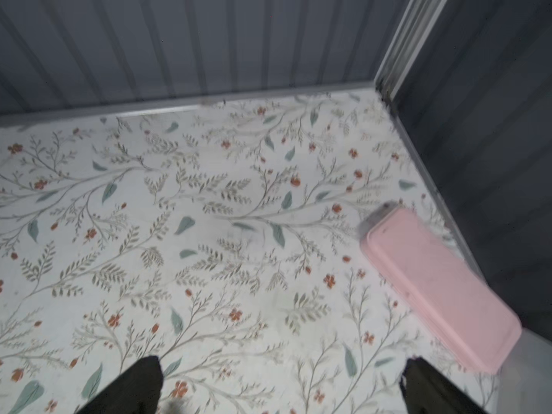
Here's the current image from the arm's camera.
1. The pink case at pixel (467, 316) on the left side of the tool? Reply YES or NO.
NO
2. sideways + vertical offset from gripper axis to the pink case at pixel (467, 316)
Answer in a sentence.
To center the pink case at pixel (467, 316) on the tool axis, the gripper moves 226 mm right and 150 mm down.
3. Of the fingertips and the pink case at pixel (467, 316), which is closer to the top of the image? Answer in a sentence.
The pink case at pixel (467, 316) is nearer the top of the image than the fingertips.
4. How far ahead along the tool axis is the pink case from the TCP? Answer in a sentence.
The along-axis distance from the fingertips to the pink case works out to 177 mm.
